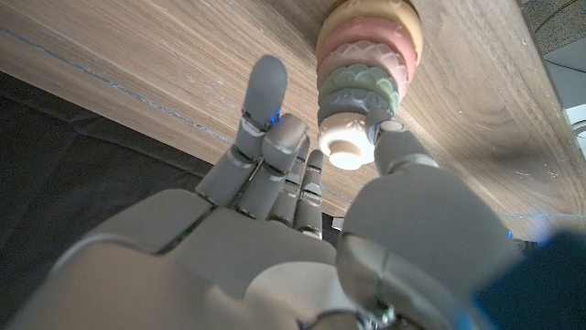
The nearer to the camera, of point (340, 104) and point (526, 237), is point (340, 104).
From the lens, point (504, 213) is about 434 millimeters away.
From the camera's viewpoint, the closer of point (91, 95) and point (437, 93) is point (437, 93).
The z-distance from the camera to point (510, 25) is 151 millimeters.
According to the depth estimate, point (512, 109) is 211 millimeters from the camera.
